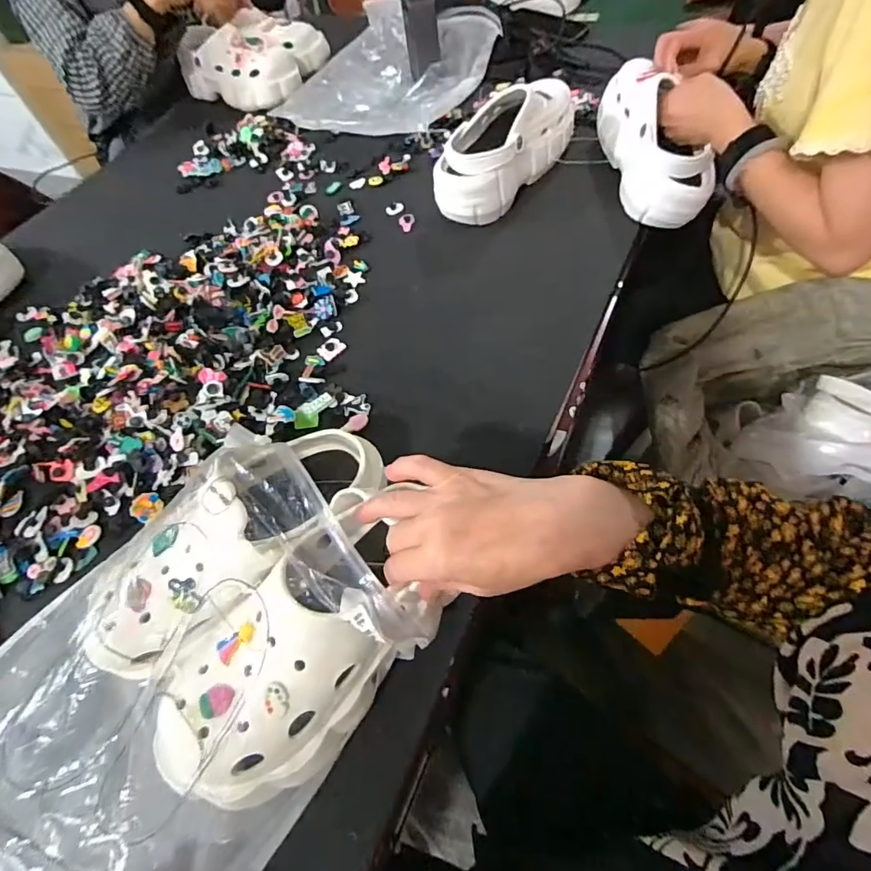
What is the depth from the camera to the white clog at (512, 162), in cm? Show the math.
Edges: (567, 85), (440, 213)
True size across the line of sight ≈ 25.3 cm
Size in pixels = √((567 − 440)² + (213 − 85)²) = 180 px
Focal length ≈ 490 px
Depth = focal length × true size ÷ size in pixels = 490 × 25.3 ÷ 180 = 68.9 cm
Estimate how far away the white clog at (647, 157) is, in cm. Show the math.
Edges: (626, 61), (684, 225)
True size across the line of sight ≈ 23.2 cm
Size in pixels = √((684 − 626)² + (225 − 61)²) = 174 px
Depth = focal length × true size ÷ size in pixels = 490 × 23.2 ÷ 174 = 65.3 cm
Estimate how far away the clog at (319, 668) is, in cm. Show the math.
Edges: (370, 525), (155, 756)
True size across the line of sight ≈ 21.9 cm
Size in pixels = √((370 − 155)² + (756 − 525)²) = 316 px
Depth = focal length × true size ÷ size in pixels = 490 × 21.9 ÷ 316 = 34.0 cm
